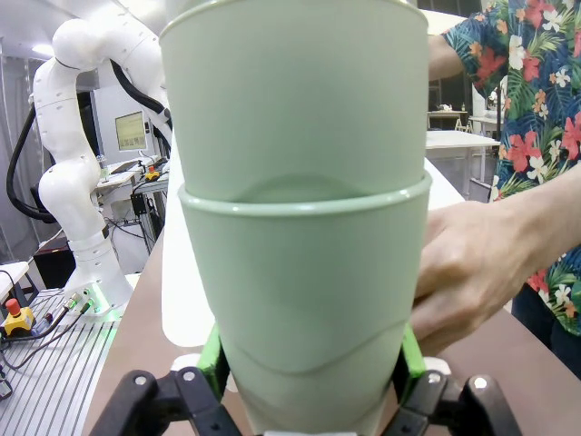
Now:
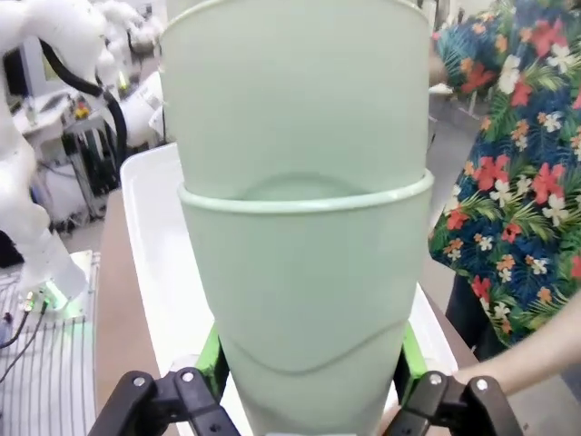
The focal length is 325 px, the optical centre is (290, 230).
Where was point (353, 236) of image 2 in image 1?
moved
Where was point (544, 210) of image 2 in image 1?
[579, 162]
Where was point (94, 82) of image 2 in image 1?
[157, 99]
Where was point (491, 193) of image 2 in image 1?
[528, 173]
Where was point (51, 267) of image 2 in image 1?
[99, 269]
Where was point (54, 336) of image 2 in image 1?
[89, 336]
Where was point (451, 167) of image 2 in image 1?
hidden
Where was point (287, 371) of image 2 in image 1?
moved
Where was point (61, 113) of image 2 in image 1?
[131, 175]
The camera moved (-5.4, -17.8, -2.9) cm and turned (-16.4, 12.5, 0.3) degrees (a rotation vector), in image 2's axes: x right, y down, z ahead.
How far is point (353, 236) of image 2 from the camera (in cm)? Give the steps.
In image 1: it moved, so can't triangulate
Estimated depth ~ 6.7 cm
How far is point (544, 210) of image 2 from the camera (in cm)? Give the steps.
In image 1: (579, 162)
Lens distortion: too large to triangulate
Estimated depth ~ 42.3 cm
